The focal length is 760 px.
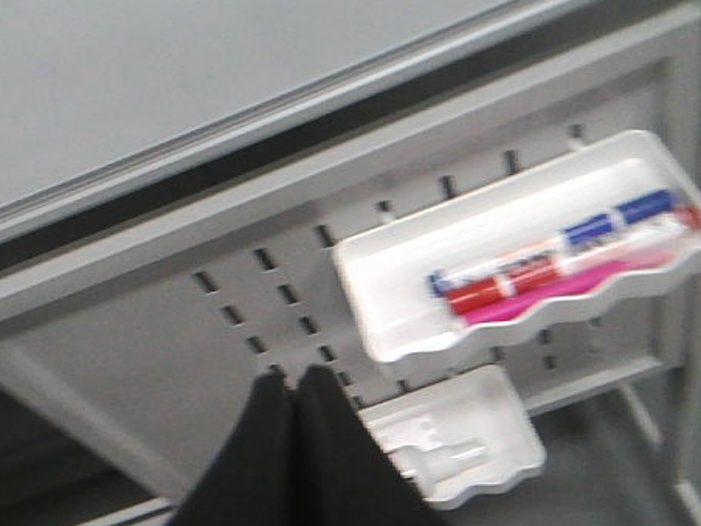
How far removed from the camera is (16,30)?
297mm

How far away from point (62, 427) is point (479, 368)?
0.326 meters

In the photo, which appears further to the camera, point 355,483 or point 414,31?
point 414,31

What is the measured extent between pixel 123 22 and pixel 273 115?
8.3 cm

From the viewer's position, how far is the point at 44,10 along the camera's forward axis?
11.58 inches

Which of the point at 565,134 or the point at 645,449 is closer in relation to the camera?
the point at 565,134

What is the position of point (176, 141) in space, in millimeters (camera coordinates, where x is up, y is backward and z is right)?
(58, -356, -83)

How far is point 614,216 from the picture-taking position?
1.441 feet

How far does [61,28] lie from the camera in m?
0.302

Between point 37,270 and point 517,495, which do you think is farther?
point 517,495

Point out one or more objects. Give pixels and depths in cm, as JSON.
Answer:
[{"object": "larger tray", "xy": [390, 272], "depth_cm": 45.5}]

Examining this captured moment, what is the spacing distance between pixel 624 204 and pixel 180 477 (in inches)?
16.49

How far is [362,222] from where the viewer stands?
1.496 ft

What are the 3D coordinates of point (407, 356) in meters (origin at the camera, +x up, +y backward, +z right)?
(-0.051, -0.424, 0.031)

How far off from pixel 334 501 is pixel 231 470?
1.3 cm

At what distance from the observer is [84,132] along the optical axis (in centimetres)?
34.3

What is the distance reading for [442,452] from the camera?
0.605 metres

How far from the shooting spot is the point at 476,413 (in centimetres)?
62.2
